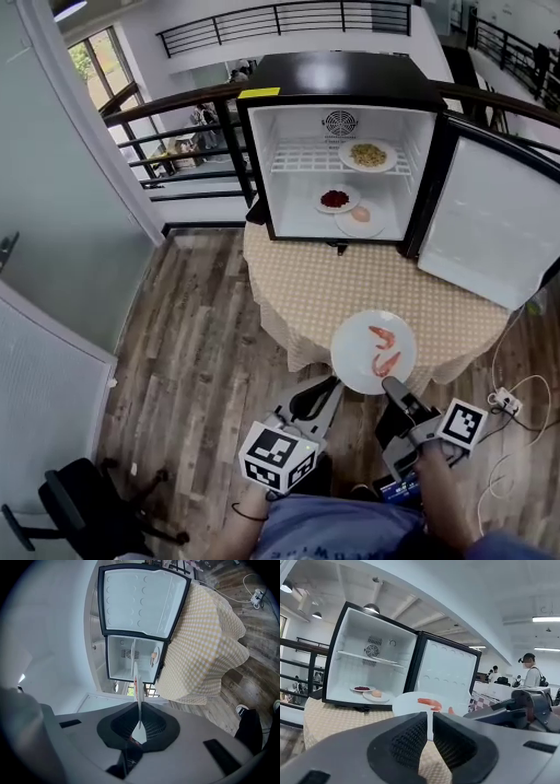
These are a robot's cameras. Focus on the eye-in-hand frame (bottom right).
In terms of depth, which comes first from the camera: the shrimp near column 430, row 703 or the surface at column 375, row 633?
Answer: The shrimp near column 430, row 703
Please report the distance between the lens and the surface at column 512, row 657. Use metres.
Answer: 4.226 metres
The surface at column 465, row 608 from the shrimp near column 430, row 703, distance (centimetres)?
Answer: 243.0 centimetres
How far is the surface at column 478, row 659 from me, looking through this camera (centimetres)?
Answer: 59.8 centimetres
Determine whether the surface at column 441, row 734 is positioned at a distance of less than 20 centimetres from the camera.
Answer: Yes
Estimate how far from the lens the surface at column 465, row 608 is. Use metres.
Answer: 1.873 metres
